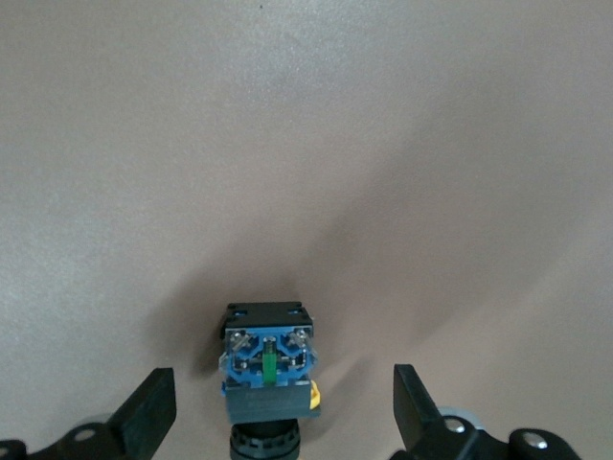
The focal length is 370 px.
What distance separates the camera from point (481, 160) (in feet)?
0.57

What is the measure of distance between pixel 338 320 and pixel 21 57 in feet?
0.53

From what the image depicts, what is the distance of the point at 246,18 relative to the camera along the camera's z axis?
144 millimetres

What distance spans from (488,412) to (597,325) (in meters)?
0.08

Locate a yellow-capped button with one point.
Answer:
(268,361)

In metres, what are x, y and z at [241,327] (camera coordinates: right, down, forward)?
(-0.025, 0.034, 0.135)

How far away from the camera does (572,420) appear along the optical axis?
20.6cm

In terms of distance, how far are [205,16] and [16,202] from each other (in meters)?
0.10

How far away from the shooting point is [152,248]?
150 millimetres

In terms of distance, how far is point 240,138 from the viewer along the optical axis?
0.494 ft

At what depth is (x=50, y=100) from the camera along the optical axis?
135 millimetres

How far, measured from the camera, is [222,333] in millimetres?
143

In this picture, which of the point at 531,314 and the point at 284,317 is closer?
the point at 284,317

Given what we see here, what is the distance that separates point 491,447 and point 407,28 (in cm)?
15.7

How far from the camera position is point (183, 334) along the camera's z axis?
6.21 inches

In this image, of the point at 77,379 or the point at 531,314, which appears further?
the point at 531,314

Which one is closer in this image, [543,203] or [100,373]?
[100,373]

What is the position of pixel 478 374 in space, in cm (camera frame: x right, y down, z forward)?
(8.7, 7.2, 18.9)
